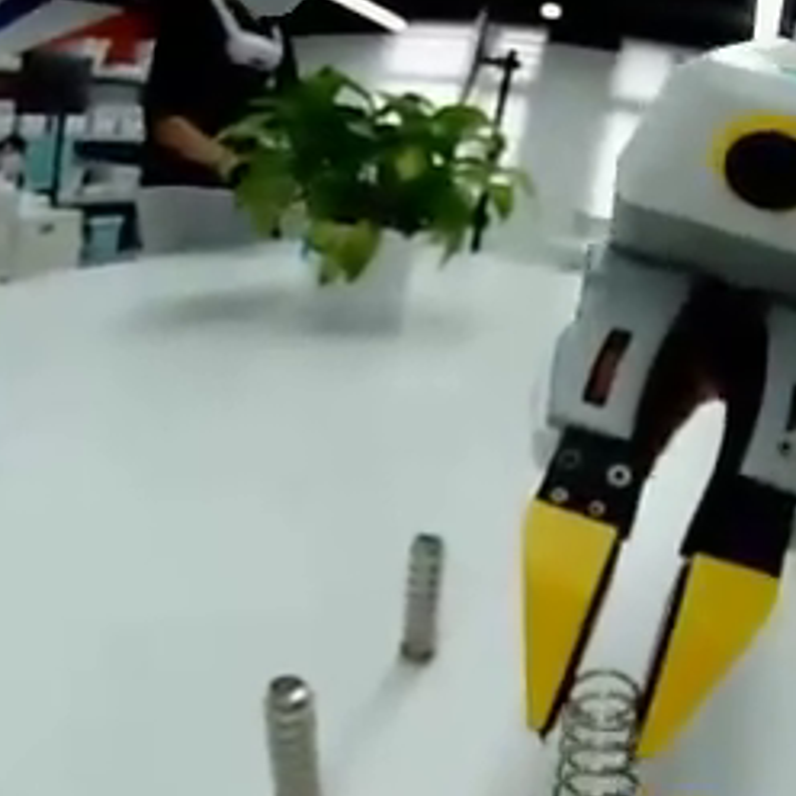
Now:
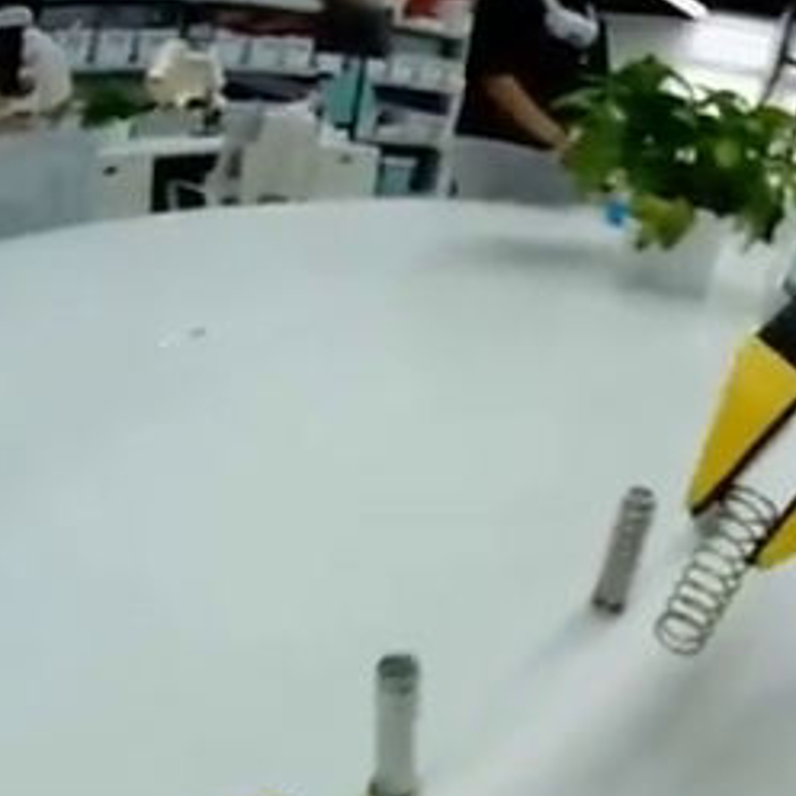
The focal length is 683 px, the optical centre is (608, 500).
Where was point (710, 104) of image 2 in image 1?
[391, 111]
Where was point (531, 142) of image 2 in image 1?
[216, 182]
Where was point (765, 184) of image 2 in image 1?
[455, 190]
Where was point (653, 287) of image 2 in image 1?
[345, 324]
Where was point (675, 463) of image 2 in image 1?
[372, 558]
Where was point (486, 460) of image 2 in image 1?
[139, 612]
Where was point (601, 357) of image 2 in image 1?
[281, 427]
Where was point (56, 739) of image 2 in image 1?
out of view
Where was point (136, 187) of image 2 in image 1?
out of view
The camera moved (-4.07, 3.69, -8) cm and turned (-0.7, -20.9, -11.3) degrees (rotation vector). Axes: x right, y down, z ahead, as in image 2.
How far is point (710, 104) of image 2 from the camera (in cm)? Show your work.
Match in image 1: (391, 111)
Lens distortion: too large to triangulate
Depth by eye ≈ 81.7 cm
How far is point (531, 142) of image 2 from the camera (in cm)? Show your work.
Match in image 1: (216, 182)
Lens distortion: too large to triangulate
Depth by eye ≈ 138.6 cm
